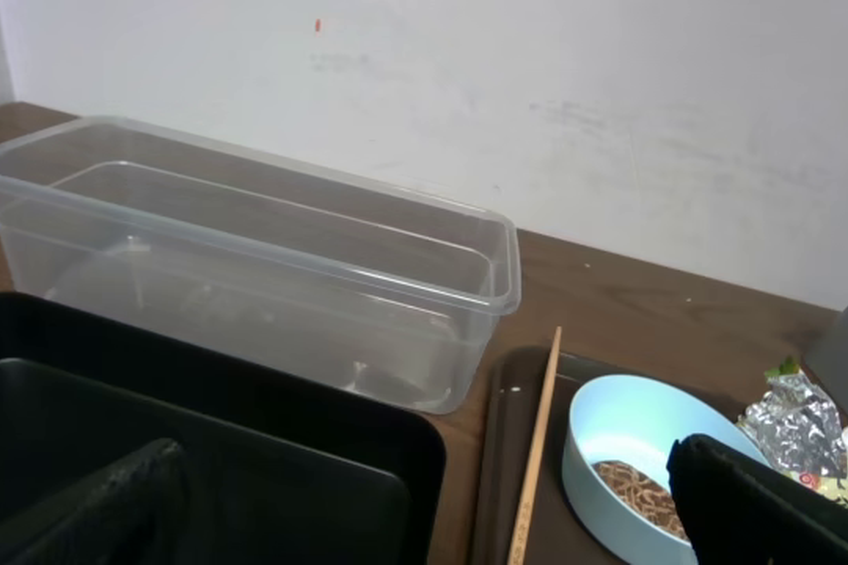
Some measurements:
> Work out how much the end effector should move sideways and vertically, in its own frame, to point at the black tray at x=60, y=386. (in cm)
20.5 cm to the left; 10.2 cm down
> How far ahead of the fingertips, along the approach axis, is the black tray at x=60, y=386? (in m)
Approximately 0.154 m
